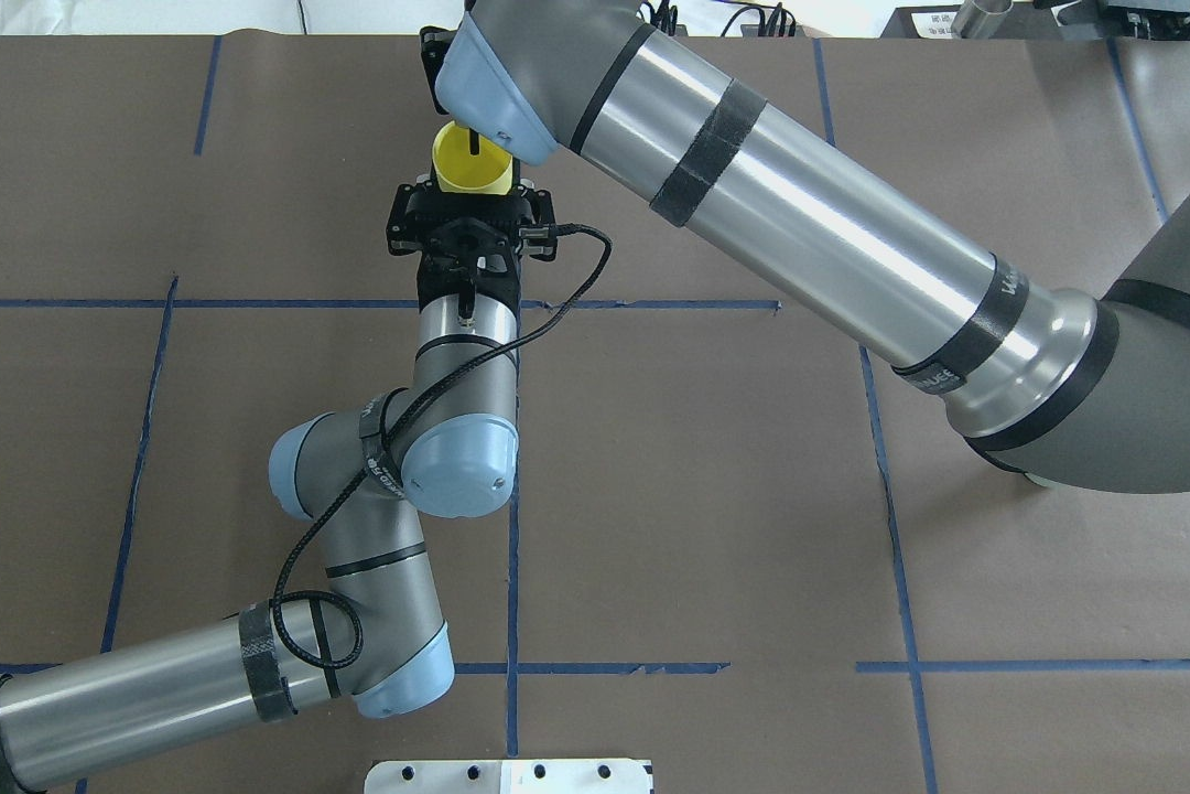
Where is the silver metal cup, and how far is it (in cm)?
(974, 19), 107.6 cm
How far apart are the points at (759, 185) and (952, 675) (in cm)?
61.0
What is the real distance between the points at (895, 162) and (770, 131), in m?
0.696
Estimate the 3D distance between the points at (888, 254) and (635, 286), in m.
0.527
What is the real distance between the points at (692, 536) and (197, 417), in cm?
54.9
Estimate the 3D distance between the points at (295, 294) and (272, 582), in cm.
32.9
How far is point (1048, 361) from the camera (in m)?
0.380
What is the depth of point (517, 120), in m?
0.400
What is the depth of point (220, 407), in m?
0.852
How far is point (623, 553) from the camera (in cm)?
79.6
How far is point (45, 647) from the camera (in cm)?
75.9
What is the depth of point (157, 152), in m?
0.970
